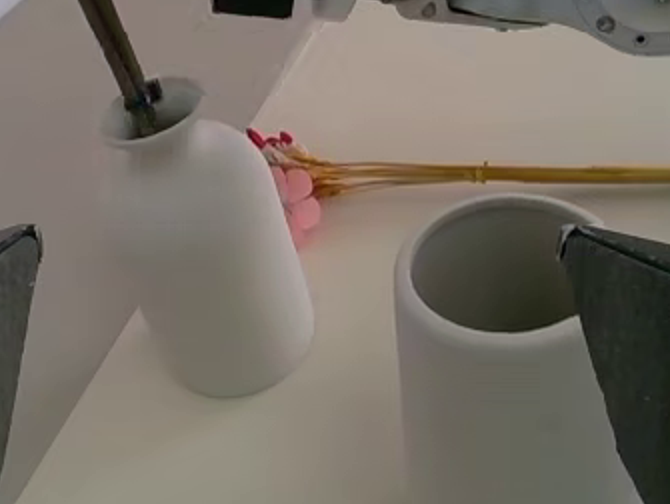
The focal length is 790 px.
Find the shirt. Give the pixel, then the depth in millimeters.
not in view
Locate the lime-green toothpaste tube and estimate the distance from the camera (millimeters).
not visible
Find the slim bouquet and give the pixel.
[539, 173]
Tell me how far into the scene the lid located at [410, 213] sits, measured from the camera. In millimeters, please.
not in this picture
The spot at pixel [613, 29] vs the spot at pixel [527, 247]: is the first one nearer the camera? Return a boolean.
false
